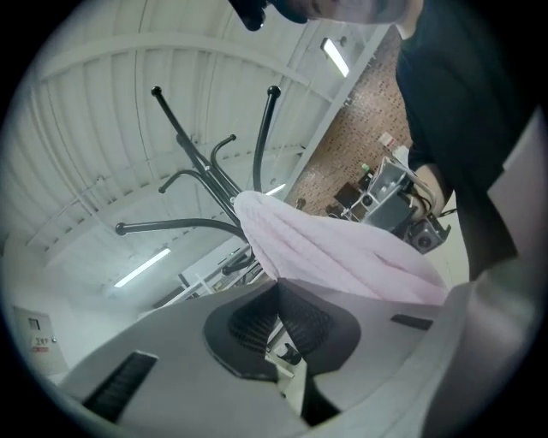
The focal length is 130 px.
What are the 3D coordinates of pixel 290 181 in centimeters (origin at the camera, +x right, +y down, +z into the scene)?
(51.8, -118.5, 404.9)

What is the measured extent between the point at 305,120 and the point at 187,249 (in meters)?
3.940

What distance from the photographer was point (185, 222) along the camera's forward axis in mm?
190

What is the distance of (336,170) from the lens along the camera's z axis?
2.956 metres

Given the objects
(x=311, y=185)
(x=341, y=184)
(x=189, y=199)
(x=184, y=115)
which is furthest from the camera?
(x=311, y=185)

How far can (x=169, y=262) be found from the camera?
233.6 cm

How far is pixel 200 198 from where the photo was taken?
6.648 feet

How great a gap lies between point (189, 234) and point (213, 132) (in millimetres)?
2043

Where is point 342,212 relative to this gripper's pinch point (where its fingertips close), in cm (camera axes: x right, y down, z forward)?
(185.5, -21.1, 320.4)

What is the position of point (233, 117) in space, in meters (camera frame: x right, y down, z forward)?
(-0.534, -1.305, 1.368)

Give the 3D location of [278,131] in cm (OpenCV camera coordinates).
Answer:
(7.7, -167.0, 218.5)

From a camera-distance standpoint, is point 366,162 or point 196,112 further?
point 366,162

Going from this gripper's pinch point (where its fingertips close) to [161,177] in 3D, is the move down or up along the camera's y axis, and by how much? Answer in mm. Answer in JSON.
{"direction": "up", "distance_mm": 546}

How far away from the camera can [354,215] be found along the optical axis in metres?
2.961

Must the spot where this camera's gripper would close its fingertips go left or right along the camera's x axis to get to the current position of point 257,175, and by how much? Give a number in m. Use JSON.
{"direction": "left", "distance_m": 0.040}

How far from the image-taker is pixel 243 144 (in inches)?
73.85

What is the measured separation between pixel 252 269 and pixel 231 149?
2.244m

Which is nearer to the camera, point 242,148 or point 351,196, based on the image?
point 242,148

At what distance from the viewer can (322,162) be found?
3117mm

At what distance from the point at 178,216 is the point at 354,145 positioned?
3.814 m

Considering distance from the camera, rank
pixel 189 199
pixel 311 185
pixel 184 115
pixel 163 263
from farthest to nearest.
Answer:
pixel 311 185 > pixel 163 263 > pixel 189 199 > pixel 184 115

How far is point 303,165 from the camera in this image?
11.421 ft

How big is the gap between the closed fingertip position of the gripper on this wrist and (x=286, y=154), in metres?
3.039

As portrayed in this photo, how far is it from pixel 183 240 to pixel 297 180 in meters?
3.471

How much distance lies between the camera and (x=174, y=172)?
1321 millimetres

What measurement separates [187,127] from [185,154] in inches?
12.98

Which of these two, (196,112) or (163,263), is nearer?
(196,112)
